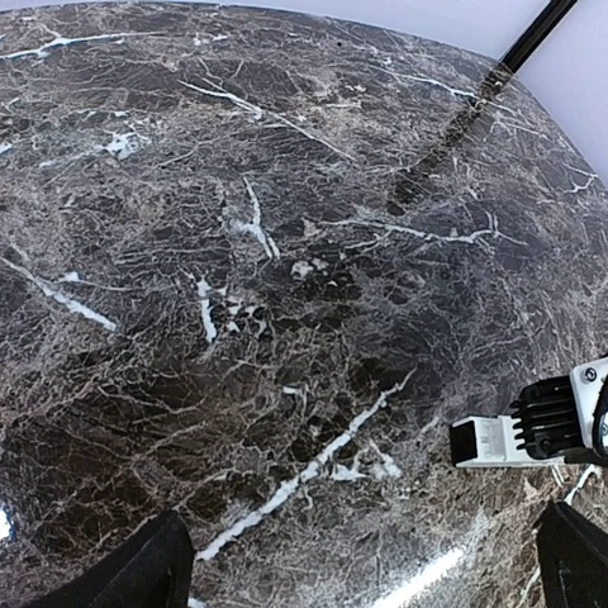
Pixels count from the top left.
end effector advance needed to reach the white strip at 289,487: 9 centimetres
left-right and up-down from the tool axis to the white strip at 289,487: left: 4 centimetres; down: 9 centimetres
